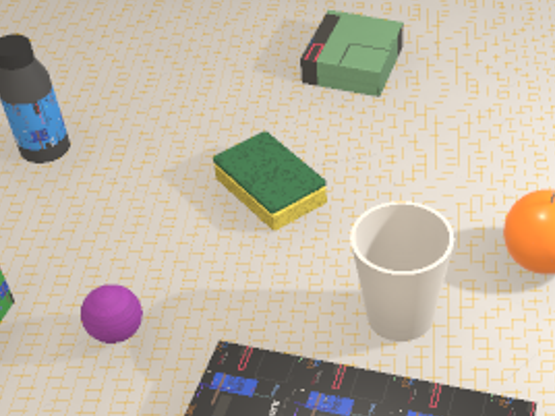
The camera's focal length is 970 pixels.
> I need to know: is the cup at pixel [400, 249] nearer the camera than the spot at pixel [309, 19] is?
yes
> Need to know the nearer one: the sponge at pixel [270, 181] or the ball at pixel [110, 313].
It's the ball.
> Relative to the camera, is the spot at pixel [274, 193] nearer than the spot at pixel [448, 388]?
no
> In three-dimensional space, how far apart are the spot at pixel [274, 193] and the sponge at pixel [270, 181]?
The distance is about 16 mm.
> What is the depth value of the spot at pixel [216, 253]?
The spot at pixel [216, 253] sits about 789 mm away.
> Is the spot at pixel [444, 344] less than 1300 mm out from the lens?
yes
> Distance from the ball at pixel [110, 313] to the cup at pixel [400, 249]?
Roughly 212 mm in a straight line.
> Find the distance between the spot at pixel [340, 286] and the camera.
Approximately 752 mm.
